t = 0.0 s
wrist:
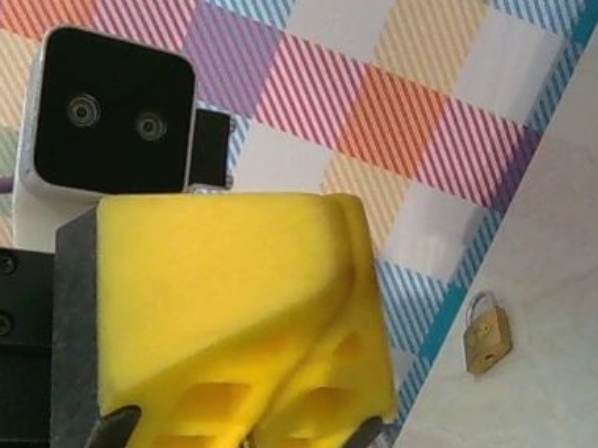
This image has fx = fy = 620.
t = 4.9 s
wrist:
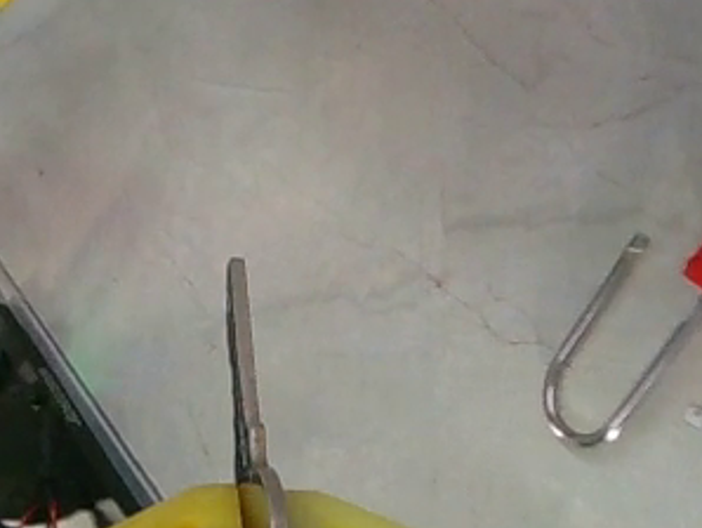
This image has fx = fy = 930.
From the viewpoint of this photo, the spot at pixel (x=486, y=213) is 29.3 cm away.
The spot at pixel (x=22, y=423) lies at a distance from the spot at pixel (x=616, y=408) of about 28.8 cm.
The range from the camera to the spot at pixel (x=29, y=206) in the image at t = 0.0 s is 15.8 cm.
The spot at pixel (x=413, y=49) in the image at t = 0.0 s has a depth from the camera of 63.7 cm.
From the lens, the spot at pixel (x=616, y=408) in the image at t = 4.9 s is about 25.8 cm away.
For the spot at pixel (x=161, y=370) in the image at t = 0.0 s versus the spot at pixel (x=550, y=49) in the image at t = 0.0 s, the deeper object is the spot at pixel (x=550, y=49) in the image at t = 0.0 s.
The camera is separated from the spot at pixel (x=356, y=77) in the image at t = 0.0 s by 63.3 cm.
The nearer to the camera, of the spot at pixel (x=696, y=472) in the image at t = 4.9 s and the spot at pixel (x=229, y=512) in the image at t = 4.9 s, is the spot at pixel (x=229, y=512) in the image at t = 4.9 s.
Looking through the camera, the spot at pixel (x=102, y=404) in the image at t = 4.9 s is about 43.8 cm away.
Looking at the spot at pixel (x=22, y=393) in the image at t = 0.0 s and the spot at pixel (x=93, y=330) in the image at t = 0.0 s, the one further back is the spot at pixel (x=22, y=393) in the image at t = 0.0 s.
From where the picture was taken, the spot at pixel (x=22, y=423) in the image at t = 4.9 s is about 43.3 cm away.
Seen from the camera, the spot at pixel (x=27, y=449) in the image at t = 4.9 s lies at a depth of 43.0 cm.
